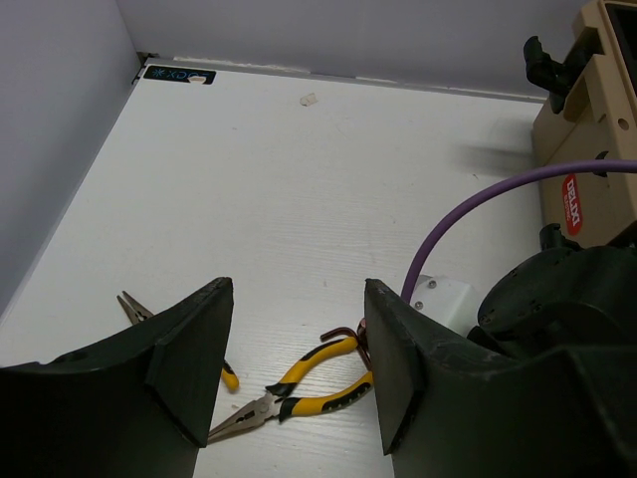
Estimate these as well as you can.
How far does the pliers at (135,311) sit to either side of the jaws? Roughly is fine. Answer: Best guess: 18 cm left.
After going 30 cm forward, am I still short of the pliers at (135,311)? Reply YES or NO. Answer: NO
